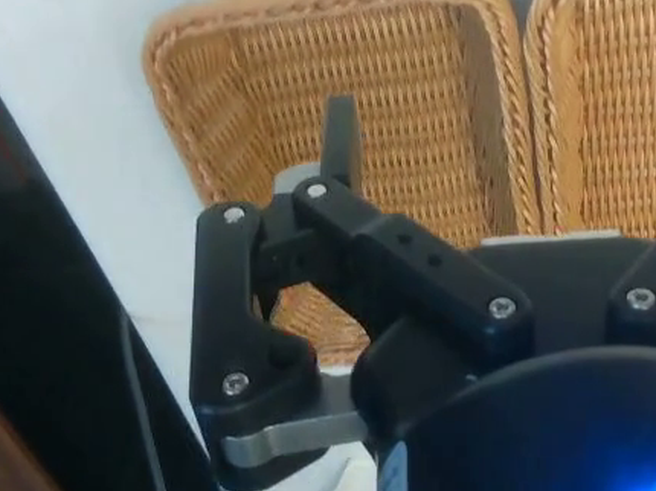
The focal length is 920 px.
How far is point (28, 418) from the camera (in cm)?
142.8
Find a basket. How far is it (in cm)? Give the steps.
Pixel: (244, 67)
Edge pixels: (175, 142), (525, 92)
Size in pixels = √((525 - 175)² + (142 - 92)²) = 354 px
True size ≈ 19.7 cm
Depth = focal length × true size / size in pixels = 920 × 19.7 / 354 = 51.2 cm
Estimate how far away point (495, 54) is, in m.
0.482
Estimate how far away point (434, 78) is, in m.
0.558
